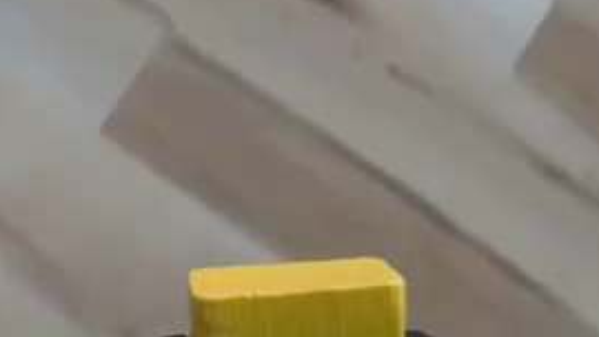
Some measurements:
Q: Calculate the distance from the spot at pixel 327,222 to the spot at pixel 300,25. Give it in centimetres. A rough figure will do.
A: Around 6 centimeters
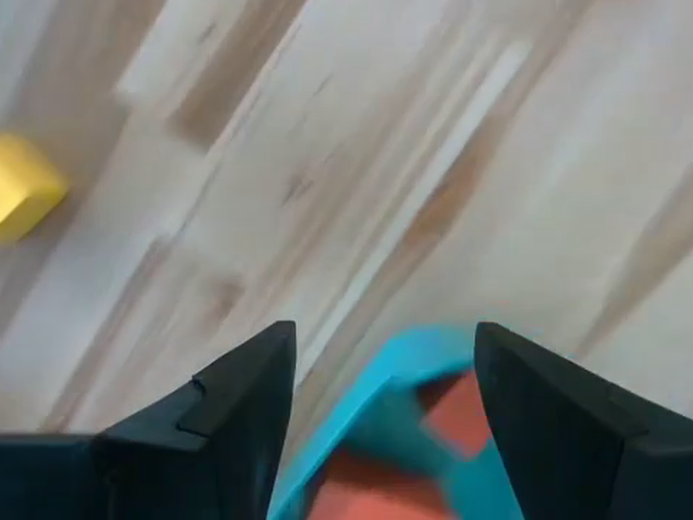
Q: Calculate the distance from the spot at pixel 510,400 to the spot at pixel 596,243. Give it in centimetres. A rough figure will do.
A: Around 16 centimeters
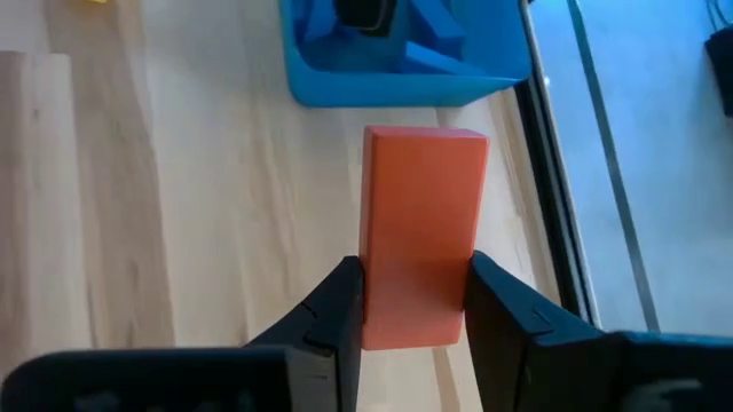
Q: Calculate the distance from the spot at pixel 568,307 to the spot at pixel 261,133. Give it in centimetres. A rough figure will do.
A: Around 31 centimeters
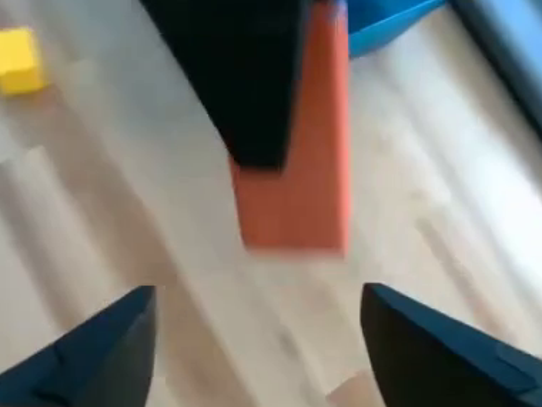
Q: Calculate the distance from the spot at pixel 420,372 to the spot at pixel 331,286. Give it in centimetres. A rough figure will do.
A: Around 26 centimeters
